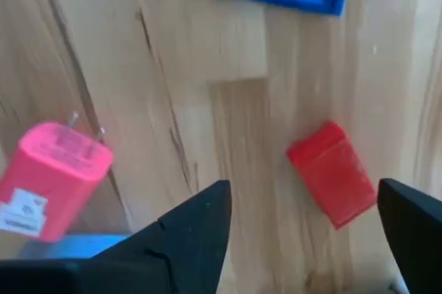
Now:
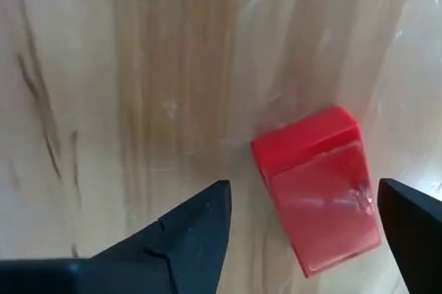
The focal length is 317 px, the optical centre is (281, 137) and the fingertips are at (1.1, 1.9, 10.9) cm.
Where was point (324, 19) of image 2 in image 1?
[314, 78]
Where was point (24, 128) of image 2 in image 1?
[170, 166]
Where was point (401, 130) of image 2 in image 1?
[376, 127]
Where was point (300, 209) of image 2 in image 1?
[322, 185]
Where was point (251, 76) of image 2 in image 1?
[281, 116]
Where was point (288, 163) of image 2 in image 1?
[309, 156]
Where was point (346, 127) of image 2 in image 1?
[337, 132]
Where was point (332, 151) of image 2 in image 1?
[333, 147]
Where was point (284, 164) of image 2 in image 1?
[306, 159]
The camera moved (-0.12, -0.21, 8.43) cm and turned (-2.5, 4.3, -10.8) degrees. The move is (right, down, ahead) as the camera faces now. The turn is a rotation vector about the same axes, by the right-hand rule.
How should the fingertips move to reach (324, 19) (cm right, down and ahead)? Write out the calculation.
In image 1: (314, 78)
Lens distortion: small
Corrected for the turn = (314, 78) rotated by (2.5, -4.3, 10.8) degrees = (302, 69)
Shift in y = 69 - 19 = 50 px
Pixels from centre = 69 - 137 = -68 px
Depth = (focal length · move down - pixels from centre · move ahead) / shift = (317 · (-0.21) - (-68) · 8.43) / 50 = (-66.57 - (-573.24)) / 50 = 506.67 / 50 = 10.1 cm
Right of the camera = (x - centre x) · depth / focal length = (324 - 281) · 10.1 / 317 = 1.4 cm
Down from the camera = (y - centre y) · depth / focal length = (19 - 137) · 10.1 / 317 = -3.8 cm
Offset = (right, down, depth) - fingertips = (1.4, -3.8, 10.1) - (1.1, 1.9, 10.9) = (0.3, -5.7, -0.8) cm
Between the fingers? no
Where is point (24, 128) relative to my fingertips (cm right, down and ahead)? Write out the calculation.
In image 1: (170, 166)
Lens distortion: small
Corrected for the turn = (170, 166) rotated by (2.5, -4.3, 10.8) degrees = (141, 129)
Shift in x = 141 - 24 = 117 px
Pixels from centre = 141 - 281 = -140 px
Depth = (focal length · move right - pixels from centre · move ahead) / shift = (317 · (-0.12) - (-140) · 8.43) / 117 = (-38.04 - (-1180.2)) / 117 = 1142.16 / 117 = 9.8 cm
Right of the camera = (x - centre x) · depth / focal length = (24 - 281) · 9.8 / 317 = -7.9 cm
Down from the camera = (y - centre y) · depth / focal length = (128 - 137) · 9.8 / 317 = -0.3 cm
Offset = (right, down, depth) - fingertips = (-7.9, -0.3, 9.8) - (1.1, 1.9, 10.9) = (-9.0, -2.2, -1.1) cm
Between the fingers? no
